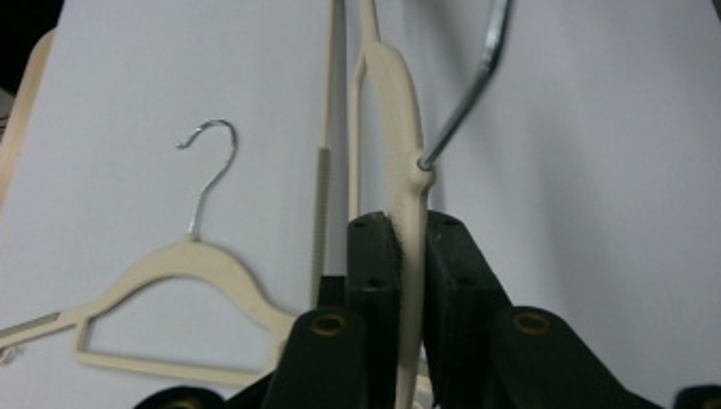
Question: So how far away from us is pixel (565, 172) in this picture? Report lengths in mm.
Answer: 181mm.

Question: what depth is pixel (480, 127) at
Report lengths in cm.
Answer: 20.6cm.

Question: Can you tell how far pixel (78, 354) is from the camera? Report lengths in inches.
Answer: 10.8in.

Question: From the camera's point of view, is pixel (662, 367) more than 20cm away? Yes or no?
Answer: No.

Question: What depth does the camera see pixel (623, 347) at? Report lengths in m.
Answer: 0.150m.

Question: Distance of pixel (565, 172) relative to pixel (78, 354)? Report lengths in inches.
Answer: 11.2in.

